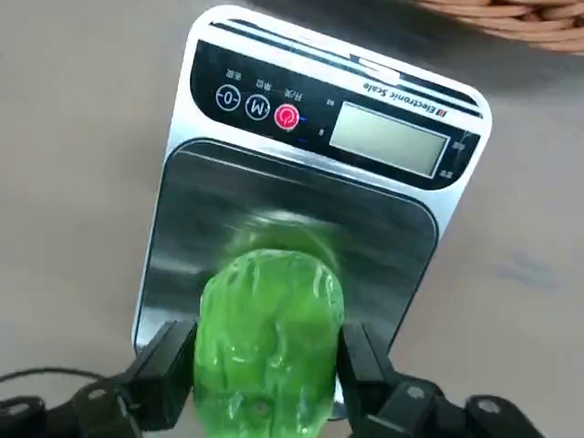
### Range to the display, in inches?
Around 6.7 in

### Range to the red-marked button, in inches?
Around 6.6 in

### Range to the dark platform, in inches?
Around 7.2 in

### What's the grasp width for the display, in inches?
Around 0.8 in

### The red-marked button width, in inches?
Around 0.5 in

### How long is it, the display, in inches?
Around 2.1 in

